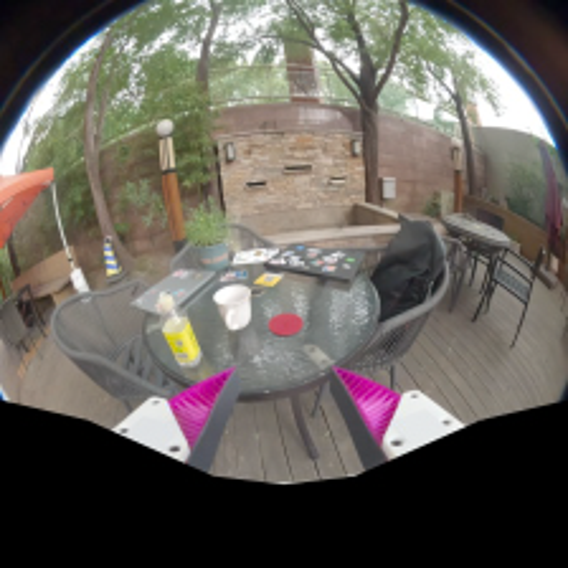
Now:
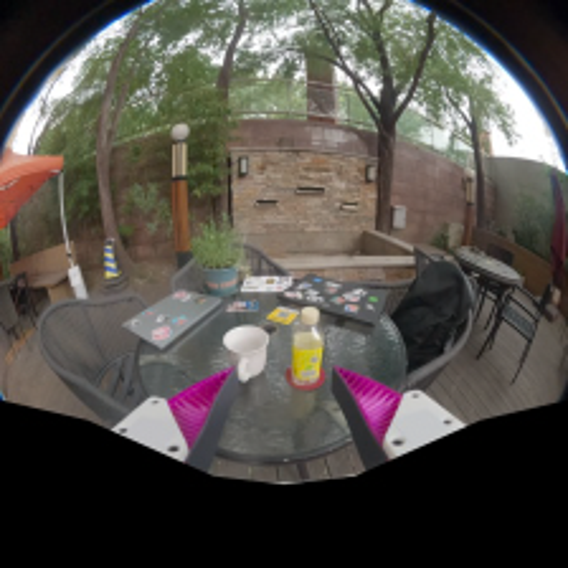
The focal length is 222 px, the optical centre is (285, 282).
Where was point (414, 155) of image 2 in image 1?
[399, 128]
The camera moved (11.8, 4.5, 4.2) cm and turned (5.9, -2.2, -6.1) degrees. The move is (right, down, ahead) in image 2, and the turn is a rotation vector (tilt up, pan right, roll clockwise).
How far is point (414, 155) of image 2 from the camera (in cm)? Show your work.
Match in image 1: (399, 128)
Lens distortion: too large to triangulate
Depth ≈ 323.6 cm
